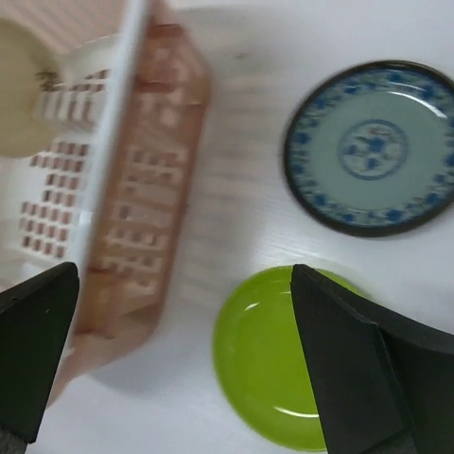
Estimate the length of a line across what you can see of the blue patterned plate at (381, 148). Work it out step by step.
Actual span ≈ 14.9 cm
Opposite edges: (381, 61), (381, 235)
Apparent span = 235 - 61 = 174 px
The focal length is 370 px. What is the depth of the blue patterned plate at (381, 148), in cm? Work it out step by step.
Distance = focal length * actual span / apparent span = 370 * 14.9 / 174 = 31.7 cm
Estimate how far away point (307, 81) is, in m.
0.35
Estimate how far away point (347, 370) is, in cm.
9.3
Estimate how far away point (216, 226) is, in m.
0.38
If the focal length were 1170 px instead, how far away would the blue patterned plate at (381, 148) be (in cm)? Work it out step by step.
Distance = focal length * actual span / apparent span = 1170 * 14.9 / 174 = 100.2 cm
